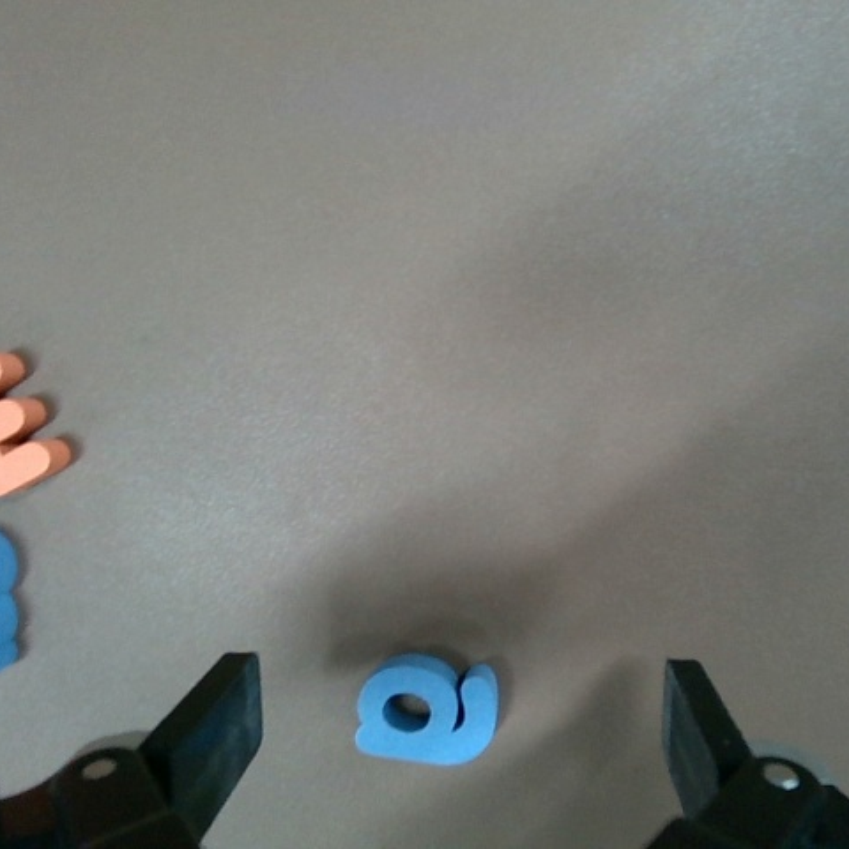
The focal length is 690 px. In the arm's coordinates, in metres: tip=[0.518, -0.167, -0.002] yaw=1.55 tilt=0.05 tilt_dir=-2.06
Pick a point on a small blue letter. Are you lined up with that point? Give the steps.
Small blue letter: at (427, 710)
Spot straight below the gripper: (462, 691)
Error right in the picture: about -0.010 m
Error up in the picture: about -0.007 m
Picture right, in the arm's axes = (cos(yaw), sin(yaw)) = (cos(1.55), sin(1.55)) = (0.021, 1.000)
Picture up, in the arm's axes = (-sin(yaw), cos(yaw)) = (-1.000, 0.021)
Move = error right * picture right + error up * picture up = -0.010 * (0.021, 1.000) + (-0.007) * (-1.000, 0.021) = (0.007, -0.010) m
New position = tip + move = (0.518, -0.167) + (0.007, -0.010) = (0.525, -0.177) m
Distance to move = sqrt(0.007^2 + (-0.010)^2) = 0.012 m
Lined up (within 0.02 m)? 0.012 < 0.02, so yes
